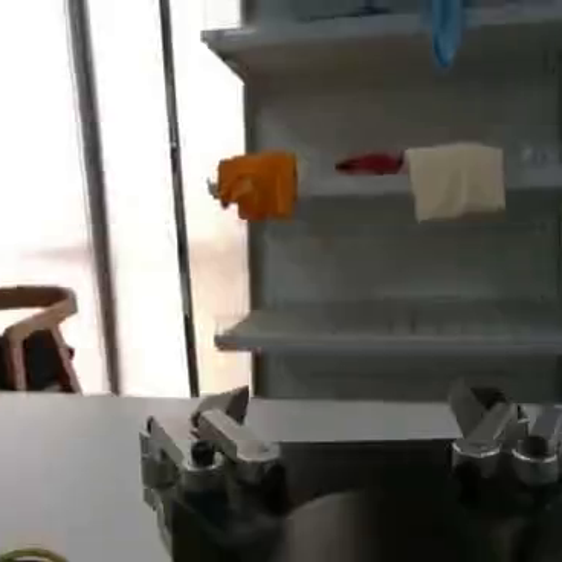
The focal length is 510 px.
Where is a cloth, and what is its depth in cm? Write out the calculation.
Location: (454, 170)
Edges: (411, 185), (502, 175)
Size in pixels = sqrt((502 - 411)**2 + (185 - 175)**2) = 92 px
Real size ~ 19.4 cm
Depth = focal length * real size / size in pixels = 510 * 19.4 / 92 = 107.5 cm
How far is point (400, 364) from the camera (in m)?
1.518
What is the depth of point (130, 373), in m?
2.002
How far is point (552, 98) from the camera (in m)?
1.403
